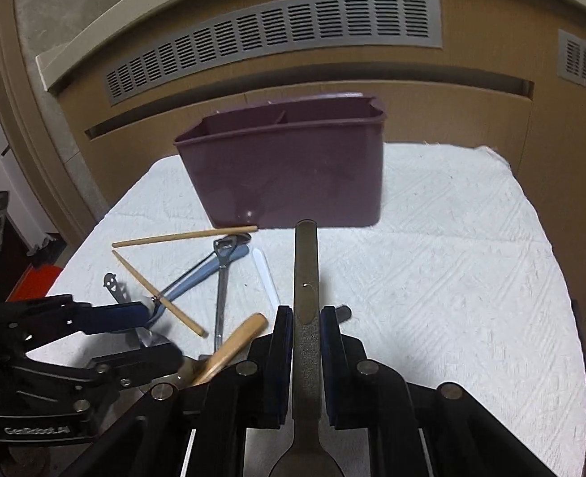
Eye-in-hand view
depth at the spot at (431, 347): 15.7cm
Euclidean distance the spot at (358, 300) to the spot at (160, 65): 46.2cm
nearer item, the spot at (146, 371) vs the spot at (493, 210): the spot at (146, 371)
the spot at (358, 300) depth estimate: 19.7cm
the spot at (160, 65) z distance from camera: 35.8cm
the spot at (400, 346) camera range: 16.3cm
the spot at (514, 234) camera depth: 20.4cm
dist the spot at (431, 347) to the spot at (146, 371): 17.5cm
